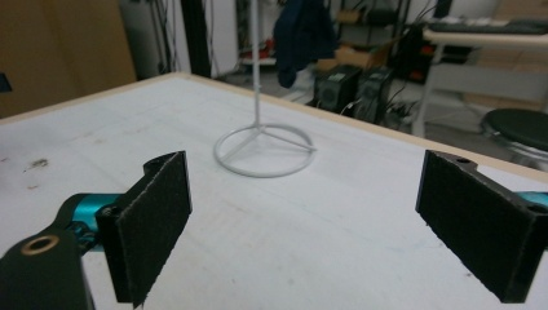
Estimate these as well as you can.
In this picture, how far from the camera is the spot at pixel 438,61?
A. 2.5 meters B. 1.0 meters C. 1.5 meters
C. 1.5 meters

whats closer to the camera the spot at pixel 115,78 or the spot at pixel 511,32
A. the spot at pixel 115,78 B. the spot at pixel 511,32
B. the spot at pixel 511,32

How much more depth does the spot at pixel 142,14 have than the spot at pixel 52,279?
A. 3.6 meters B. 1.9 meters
B. 1.9 meters

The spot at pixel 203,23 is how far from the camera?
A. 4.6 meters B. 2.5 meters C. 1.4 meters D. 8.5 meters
C. 1.4 meters

